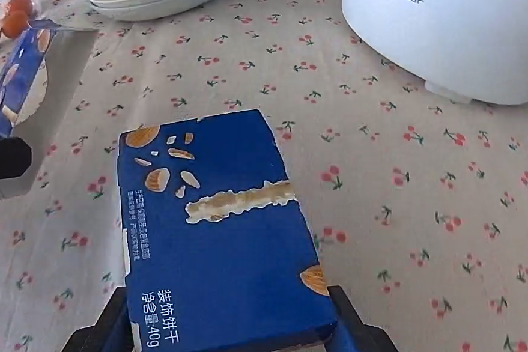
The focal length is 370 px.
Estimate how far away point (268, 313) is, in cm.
9.8
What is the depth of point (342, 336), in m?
0.091
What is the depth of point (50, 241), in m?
0.215
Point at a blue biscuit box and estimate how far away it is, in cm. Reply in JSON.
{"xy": [226, 282], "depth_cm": 10.4}
